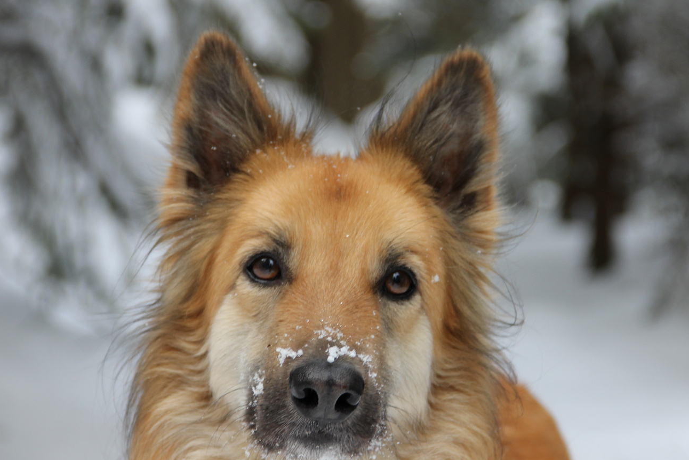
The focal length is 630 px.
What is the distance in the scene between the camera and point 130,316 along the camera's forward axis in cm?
287

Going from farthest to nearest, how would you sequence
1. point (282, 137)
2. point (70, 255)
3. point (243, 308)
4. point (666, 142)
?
point (666, 142) → point (70, 255) → point (282, 137) → point (243, 308)

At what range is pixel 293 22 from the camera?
31.9ft

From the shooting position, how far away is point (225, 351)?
2432 mm

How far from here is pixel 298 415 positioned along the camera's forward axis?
2.04 meters

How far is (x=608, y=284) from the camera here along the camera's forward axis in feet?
30.3

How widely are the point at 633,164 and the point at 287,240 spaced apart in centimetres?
901

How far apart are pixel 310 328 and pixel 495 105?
125 cm

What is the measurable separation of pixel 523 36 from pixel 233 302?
9.00m

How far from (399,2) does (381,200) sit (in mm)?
9468

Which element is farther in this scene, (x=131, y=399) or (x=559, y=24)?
(x=559, y=24)

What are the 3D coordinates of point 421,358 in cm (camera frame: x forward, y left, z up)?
(252, -31, -52)

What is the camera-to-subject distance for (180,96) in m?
2.63

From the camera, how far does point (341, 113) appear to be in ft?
11.8

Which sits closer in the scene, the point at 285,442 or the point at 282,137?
the point at 285,442

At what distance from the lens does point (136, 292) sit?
3.85 metres

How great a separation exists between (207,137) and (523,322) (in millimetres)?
1601

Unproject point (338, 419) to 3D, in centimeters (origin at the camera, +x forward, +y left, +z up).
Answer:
(204, 2, -61)

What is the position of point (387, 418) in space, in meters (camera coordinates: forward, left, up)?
(2.32, -0.16, -0.70)

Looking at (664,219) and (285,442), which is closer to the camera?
(285,442)

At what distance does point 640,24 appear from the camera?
7574 millimetres

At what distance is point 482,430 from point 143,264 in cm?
159

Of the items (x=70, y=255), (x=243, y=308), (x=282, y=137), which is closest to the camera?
(x=243, y=308)
